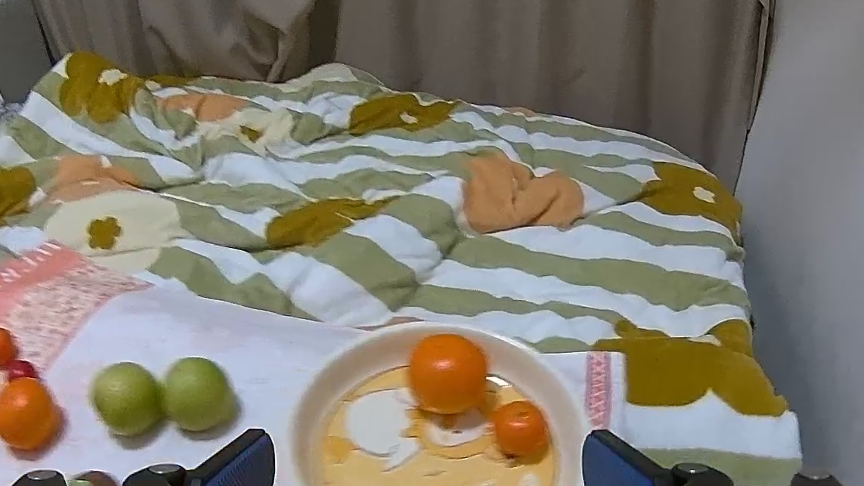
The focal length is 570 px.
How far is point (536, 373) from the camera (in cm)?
40.7
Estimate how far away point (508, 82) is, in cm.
140.5
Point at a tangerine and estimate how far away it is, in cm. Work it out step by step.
Position in the image: (447, 369)
Edges: (447, 334), (447, 414)
Apparent size = 414 - 334 = 80 px
Actual size: about 5.6 cm
Depth = focal length * actual size / apparent size = 570 * 5.6 / 80 = 39.9 cm
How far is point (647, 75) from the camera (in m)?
1.321
